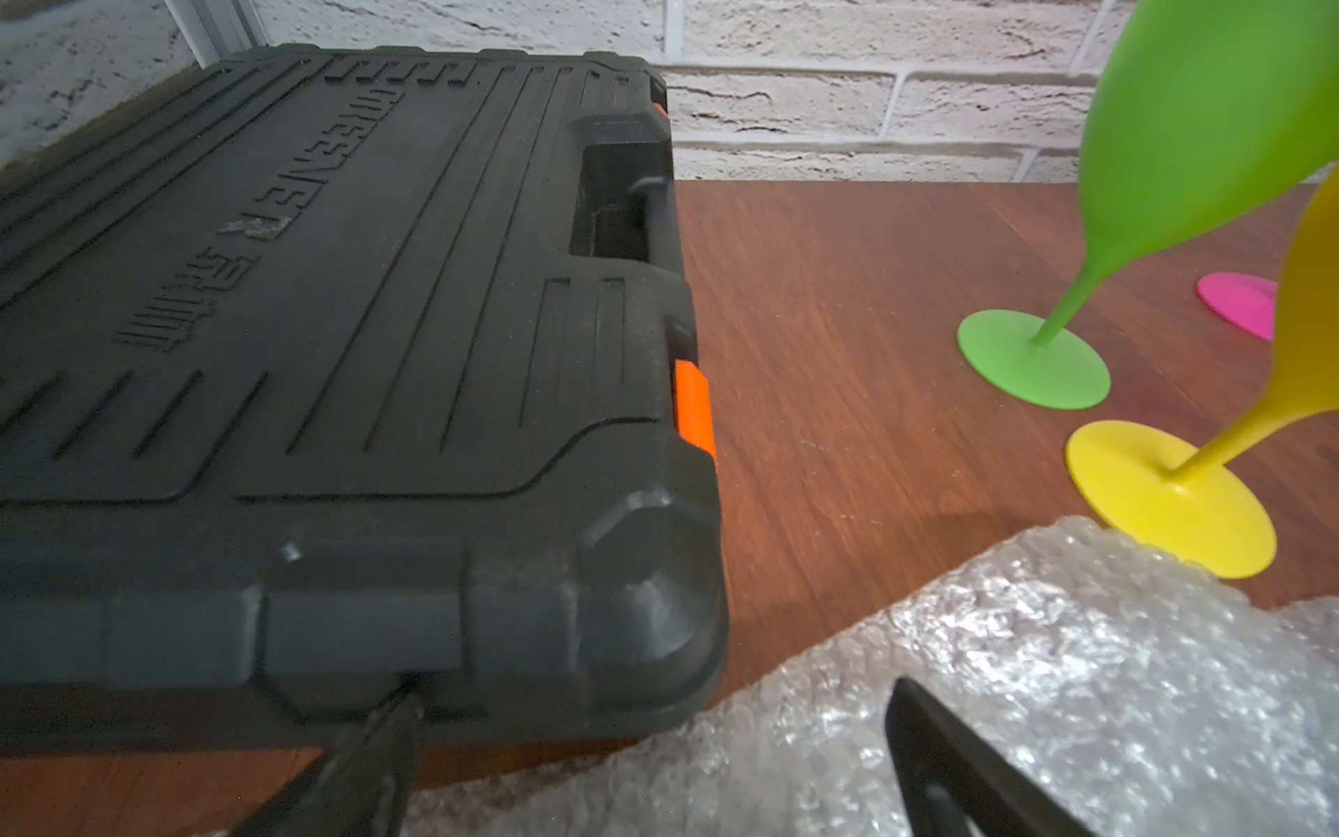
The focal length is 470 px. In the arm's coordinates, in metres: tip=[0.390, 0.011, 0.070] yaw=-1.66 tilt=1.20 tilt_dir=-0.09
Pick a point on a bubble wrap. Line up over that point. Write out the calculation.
Bubble wrap: pixel (1155, 695)
Where the gripper would land: (661, 694)
Error right in the picture ~ 0.155 m
Error up in the picture ~ 0.014 m
Picture right, in the arm's axes = (cos(yaw), sin(yaw)) = (cos(-1.66), sin(-1.66)) = (-0.089, -0.996)
Picture up, in the arm's axes = (-sin(yaw), cos(yaw)) = (0.996, -0.089)
Move = error right * picture right + error up * picture up = 0.155 * (-0.089, -0.996) + 0.014 * (0.996, -0.089) = (0.000, -0.156) m
Target = tip + move = (0.390, 0.011) + (0.000, -0.156) = (0.390, -0.145) m
Distance to move = sqrt(0.000**2 + (-0.156)**2) = 0.156 m
Lined up before moving (within 0.02 m)? 0.156 >= 0.02, so no
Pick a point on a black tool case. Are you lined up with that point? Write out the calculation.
Black tool case: pixel (351, 469)
Where the gripper would land: (661, 694)
Error right in the picture ~ -0.065 m
Error up in the picture ~ 0.034 m
Picture right, in the arm's axes = (cos(yaw), sin(yaw)) = (cos(-1.66), sin(-1.66)) = (-0.089, -0.996)
Picture up, in the arm's axes = (-sin(yaw), cos(yaw)) = (0.996, -0.089)
Move = error right * picture right + error up * picture up = -0.065 * (-0.089, -0.996) + 0.034 * (0.996, -0.089) = (0.040, 0.062) m
Target = tip + move = (0.390, 0.011) + (0.040, 0.062) = (0.430, 0.073) m
Distance to move = sqrt(0.040**2 + 0.062**2) = 0.074 m
Lined up (within 0.02 m)? 0.074 >= 0.02, so no
